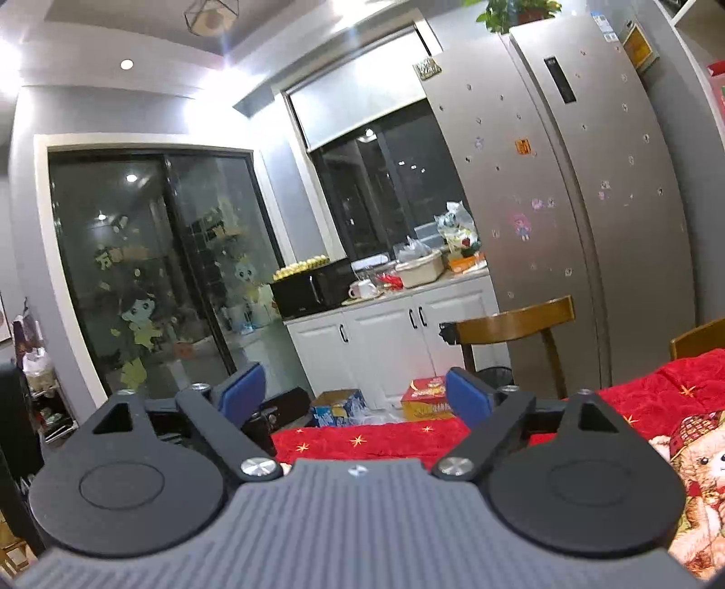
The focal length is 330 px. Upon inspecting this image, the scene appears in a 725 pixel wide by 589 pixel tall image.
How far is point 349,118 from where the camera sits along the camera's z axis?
2.102 meters

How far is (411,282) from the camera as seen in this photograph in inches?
72.41

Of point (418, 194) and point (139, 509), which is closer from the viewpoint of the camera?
point (139, 509)

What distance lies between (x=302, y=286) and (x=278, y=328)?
443 mm

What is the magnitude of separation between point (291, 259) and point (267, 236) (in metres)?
0.250

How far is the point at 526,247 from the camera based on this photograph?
3.779 feet

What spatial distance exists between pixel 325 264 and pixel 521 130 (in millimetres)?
1389

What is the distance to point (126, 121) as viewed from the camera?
1.401 metres

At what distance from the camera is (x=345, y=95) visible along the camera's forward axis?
2.061m

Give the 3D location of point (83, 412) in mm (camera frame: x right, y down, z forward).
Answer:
(-1166, 529, 1001)

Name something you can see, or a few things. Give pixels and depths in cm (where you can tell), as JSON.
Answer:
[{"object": "floor", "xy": [385, 414], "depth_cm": 191.1}, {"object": "red bear-print quilt", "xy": [680, 388]}, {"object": "silver fridge", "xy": [566, 204], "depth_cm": 104.5}]

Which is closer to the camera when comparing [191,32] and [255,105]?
[191,32]

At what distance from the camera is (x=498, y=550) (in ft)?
0.111

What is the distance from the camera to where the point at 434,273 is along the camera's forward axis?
1.795 meters

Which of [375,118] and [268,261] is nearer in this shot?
[375,118]

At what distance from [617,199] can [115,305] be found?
2.197 metres

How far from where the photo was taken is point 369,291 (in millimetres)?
1989

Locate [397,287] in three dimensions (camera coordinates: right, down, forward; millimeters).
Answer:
(225, -7, 1948)
